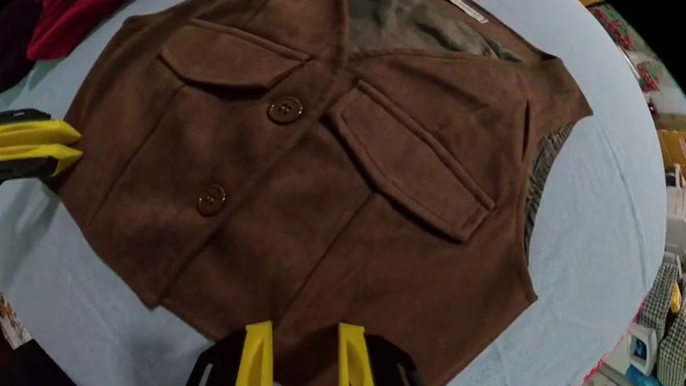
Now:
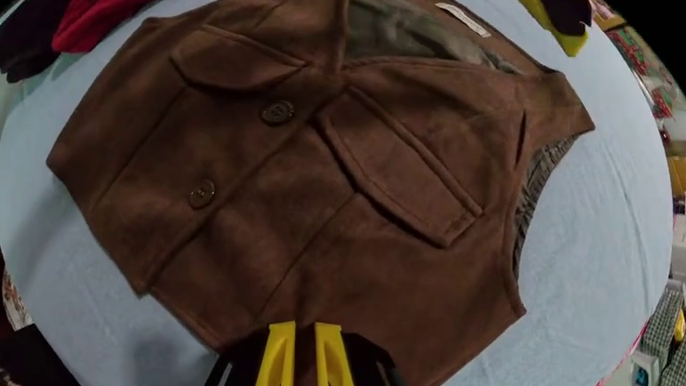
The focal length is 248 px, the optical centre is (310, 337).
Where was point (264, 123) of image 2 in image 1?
[272, 121]
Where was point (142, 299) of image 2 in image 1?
[154, 311]
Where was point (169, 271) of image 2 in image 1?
[182, 283]
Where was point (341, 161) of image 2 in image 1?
[357, 160]
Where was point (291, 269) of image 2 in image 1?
[312, 273]
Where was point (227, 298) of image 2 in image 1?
[248, 306]
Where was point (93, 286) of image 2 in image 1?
[99, 303]
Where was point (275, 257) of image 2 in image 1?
[296, 261]
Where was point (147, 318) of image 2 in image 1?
[161, 329]
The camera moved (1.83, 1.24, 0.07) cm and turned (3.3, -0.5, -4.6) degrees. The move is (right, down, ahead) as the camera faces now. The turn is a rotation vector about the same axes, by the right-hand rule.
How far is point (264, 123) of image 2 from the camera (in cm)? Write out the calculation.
Match in image 1: (272, 121)
Lens distortion: too large to triangulate
Depth by eye ≈ 12.5 cm
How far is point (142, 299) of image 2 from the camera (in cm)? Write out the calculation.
Match in image 1: (154, 311)
Lens distortion: too large to triangulate
Depth by eye ≈ 18.0 cm
